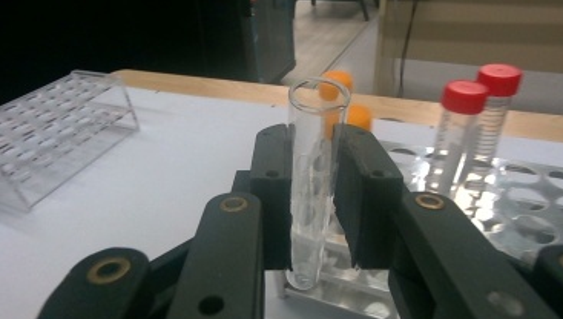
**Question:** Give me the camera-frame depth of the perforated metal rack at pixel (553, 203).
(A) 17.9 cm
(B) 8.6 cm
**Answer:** (A) 17.9 cm

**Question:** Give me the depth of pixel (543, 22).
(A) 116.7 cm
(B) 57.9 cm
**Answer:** (A) 116.7 cm

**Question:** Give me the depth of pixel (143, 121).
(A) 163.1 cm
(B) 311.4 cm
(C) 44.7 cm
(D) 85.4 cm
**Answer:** (C) 44.7 cm

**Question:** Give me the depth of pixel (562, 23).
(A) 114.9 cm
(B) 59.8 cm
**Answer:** (A) 114.9 cm

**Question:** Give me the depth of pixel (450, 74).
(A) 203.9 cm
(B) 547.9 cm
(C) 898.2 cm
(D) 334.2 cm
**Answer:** (A) 203.9 cm

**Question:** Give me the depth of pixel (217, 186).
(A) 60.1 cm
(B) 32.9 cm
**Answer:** (B) 32.9 cm

